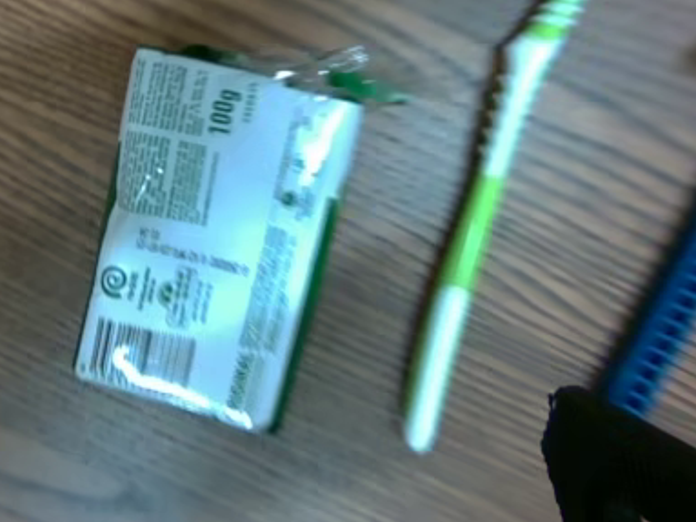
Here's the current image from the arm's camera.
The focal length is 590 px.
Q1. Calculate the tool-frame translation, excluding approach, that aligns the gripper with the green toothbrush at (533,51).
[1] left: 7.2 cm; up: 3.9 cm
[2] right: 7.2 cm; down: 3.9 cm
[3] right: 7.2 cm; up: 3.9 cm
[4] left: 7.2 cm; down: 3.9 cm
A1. [3] right: 7.2 cm; up: 3.9 cm

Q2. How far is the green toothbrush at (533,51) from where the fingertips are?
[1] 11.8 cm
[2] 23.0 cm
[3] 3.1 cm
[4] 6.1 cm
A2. [1] 11.8 cm

